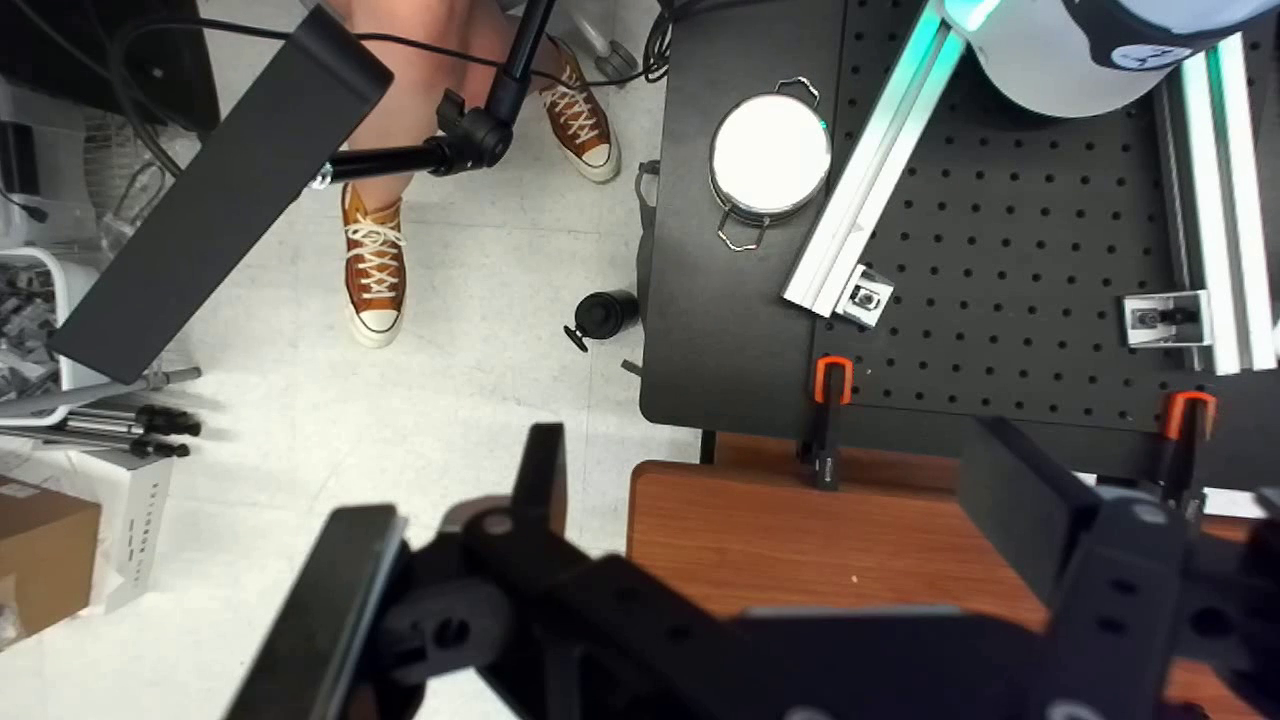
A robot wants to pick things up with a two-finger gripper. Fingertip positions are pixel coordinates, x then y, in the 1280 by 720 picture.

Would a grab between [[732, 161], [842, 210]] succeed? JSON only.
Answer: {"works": false, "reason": "finger_hits_object"}

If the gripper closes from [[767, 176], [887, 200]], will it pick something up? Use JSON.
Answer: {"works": false, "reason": "finger_hits_object"}

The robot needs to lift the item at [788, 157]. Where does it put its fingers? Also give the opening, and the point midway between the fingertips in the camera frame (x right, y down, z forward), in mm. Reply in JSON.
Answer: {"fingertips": [[708, 174], [828, 184]], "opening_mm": 90, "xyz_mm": [96, -138, 552]}

